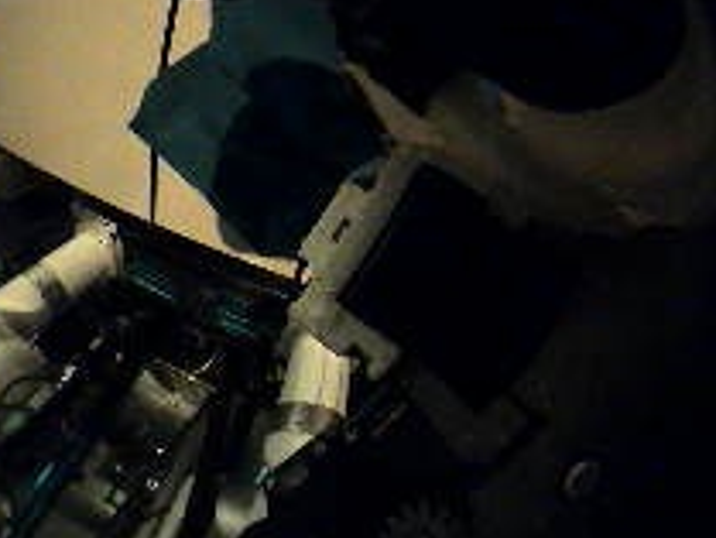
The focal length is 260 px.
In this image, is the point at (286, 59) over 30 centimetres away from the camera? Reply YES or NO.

NO.

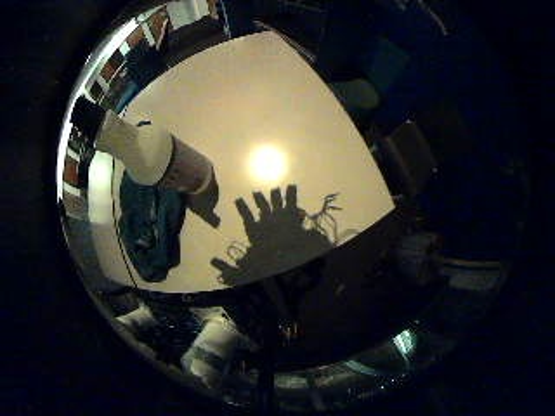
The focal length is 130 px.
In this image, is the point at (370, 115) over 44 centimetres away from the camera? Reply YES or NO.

YES.

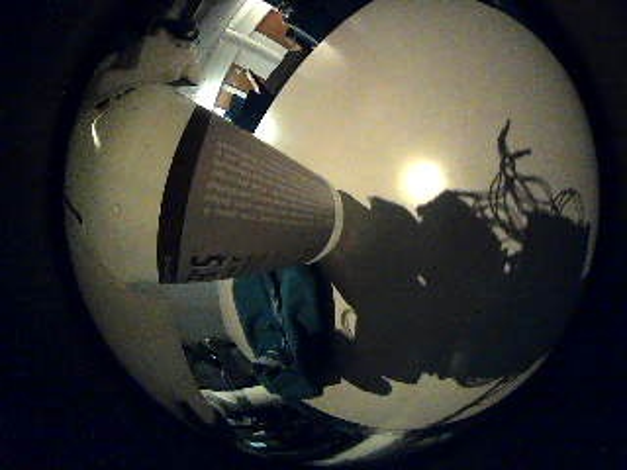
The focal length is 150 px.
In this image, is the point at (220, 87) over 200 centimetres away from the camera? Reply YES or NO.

YES.

